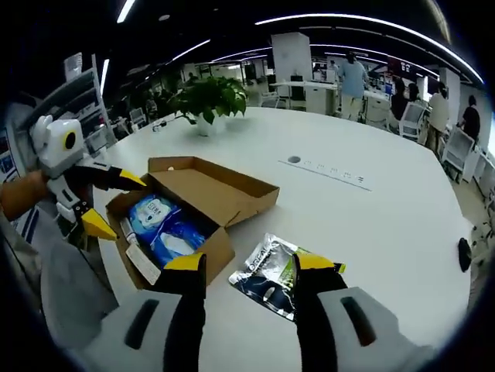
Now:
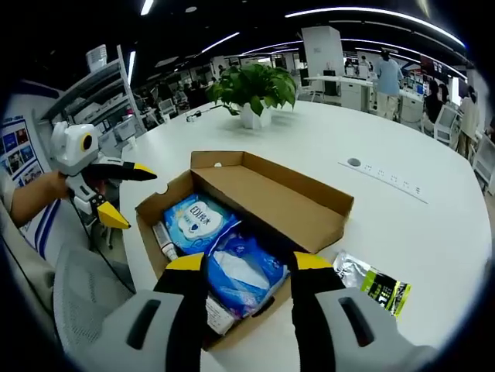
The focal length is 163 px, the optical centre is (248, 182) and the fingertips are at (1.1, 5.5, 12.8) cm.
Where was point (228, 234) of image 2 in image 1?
[173, 221]
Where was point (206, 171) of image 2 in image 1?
[161, 174]
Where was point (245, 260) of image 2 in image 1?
[183, 239]
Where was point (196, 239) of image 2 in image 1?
[150, 226]
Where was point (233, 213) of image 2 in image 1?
[176, 204]
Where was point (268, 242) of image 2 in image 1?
[200, 225]
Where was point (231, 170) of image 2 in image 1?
[181, 172]
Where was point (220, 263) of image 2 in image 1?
[165, 241]
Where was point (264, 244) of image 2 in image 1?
[197, 226]
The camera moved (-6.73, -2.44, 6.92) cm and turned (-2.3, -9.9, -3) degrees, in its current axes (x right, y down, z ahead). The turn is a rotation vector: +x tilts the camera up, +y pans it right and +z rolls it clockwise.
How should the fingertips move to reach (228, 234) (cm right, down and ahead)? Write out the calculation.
In image 1: (173, 221)
Lens distortion: small
With the camera's turn undone = (173, 221) rotated by (2.3, 9.9, 3) degrees = (204, 209)
Disparity in y = 209 - 234 = -25 px
Pixels from centre = 209 - 182 = 27 px
Depth = (focal length * move down - pixels from centre * move ahead) / disparity = (163 * (-2.44) - 27 * 6.92) / (-25) = (-397.72 - 186.84) / (-25) = -584.56 / (-25) = 23.4 cm
Right of the camera ~ -2.9 cm
Down from the camera ~ 7.7 cm
From the fingertips = (right, down, depth) - fingertips = (-2.9, 7.7, 23.4) - (1.1, 5.5, 12.8) = (-4.0, 2.2, 10.6) cm
Between the fingers? no
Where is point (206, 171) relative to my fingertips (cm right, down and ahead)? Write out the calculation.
In image 1: (161, 174)
Lens distortion: too large to triangulate
Depth ~ 33.8 cm
Right of the camera = (x - centre x) * depth / focal length = (206 - 248) * 33.8 / 163 = -8.7 cm
Down from the camera = (y - centre y) * depth / focal length = (171 - 182) * 33.8 / 163 = -2.3 cm
From the fingertips = (right, down, depth) - fingertips = (-8.7, -2.3, 33.8) - (1.1, 5.5, 12.8) = (-9.8, -7.8, 21.0) cm
Between the fingers? no
